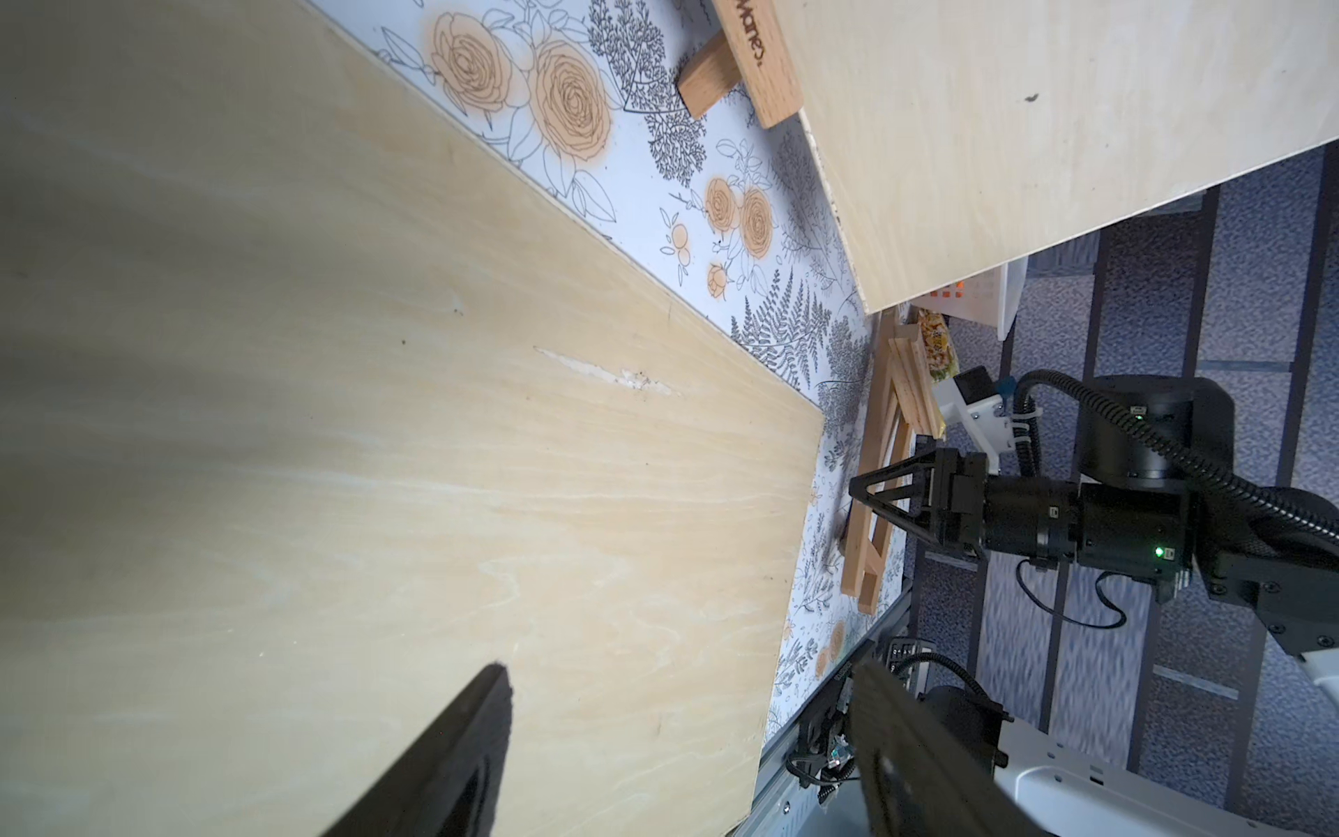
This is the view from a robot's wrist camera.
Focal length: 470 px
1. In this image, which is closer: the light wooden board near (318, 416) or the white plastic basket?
light wooden board
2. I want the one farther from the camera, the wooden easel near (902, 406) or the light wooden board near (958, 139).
wooden easel
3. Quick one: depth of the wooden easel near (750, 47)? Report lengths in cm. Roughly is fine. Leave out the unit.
20
